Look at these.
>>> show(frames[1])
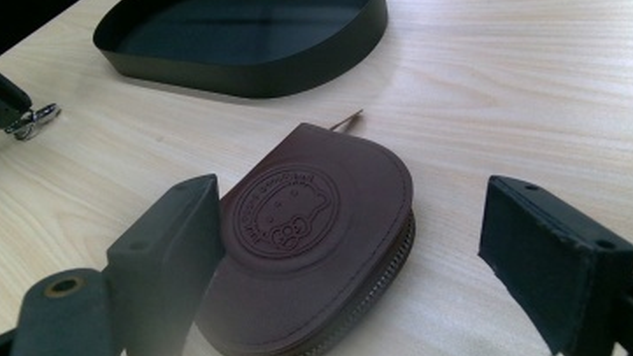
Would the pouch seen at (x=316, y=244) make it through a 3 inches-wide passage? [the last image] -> No
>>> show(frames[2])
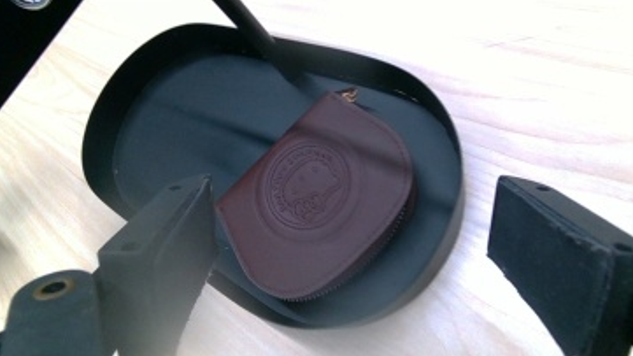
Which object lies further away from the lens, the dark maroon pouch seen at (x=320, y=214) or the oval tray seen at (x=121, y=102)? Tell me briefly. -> The oval tray, I'd say.
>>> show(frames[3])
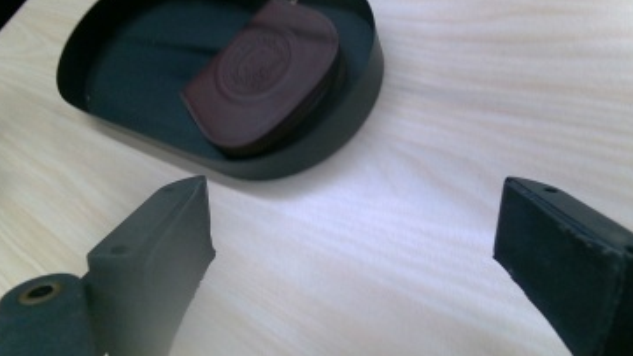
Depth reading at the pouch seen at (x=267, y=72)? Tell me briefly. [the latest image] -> Somewhere near 9.3 inches.
